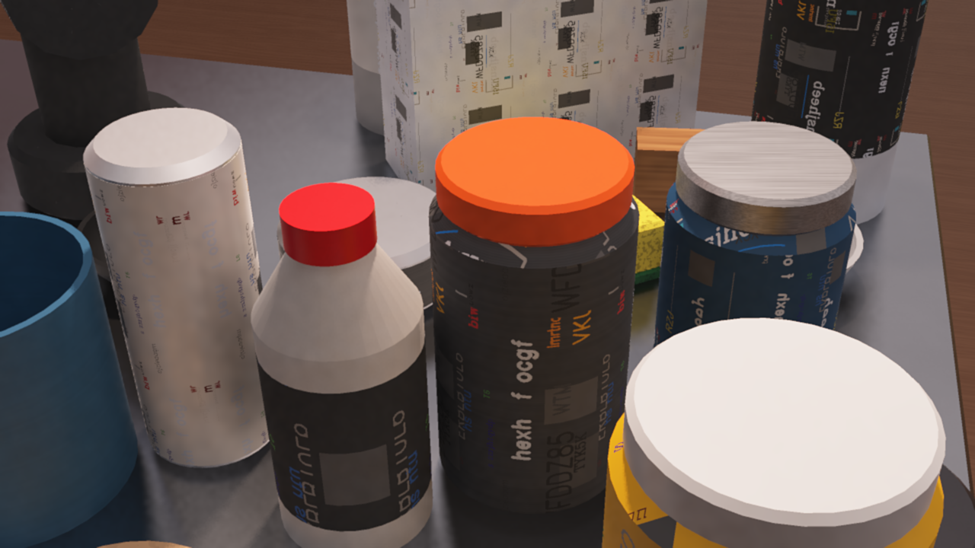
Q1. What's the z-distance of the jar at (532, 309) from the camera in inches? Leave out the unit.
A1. 14.4

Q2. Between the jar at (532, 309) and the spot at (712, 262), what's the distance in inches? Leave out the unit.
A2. 3.2

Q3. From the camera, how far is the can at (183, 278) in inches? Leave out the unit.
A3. 15.5

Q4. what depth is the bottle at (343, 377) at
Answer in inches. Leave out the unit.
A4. 14.2

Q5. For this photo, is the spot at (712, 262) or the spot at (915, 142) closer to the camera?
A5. spot at (712, 262)

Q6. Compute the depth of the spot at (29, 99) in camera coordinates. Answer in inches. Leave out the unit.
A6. 28.8

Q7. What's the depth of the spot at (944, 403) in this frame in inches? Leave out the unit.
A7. 18.7

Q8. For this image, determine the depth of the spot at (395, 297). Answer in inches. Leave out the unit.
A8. 14.5

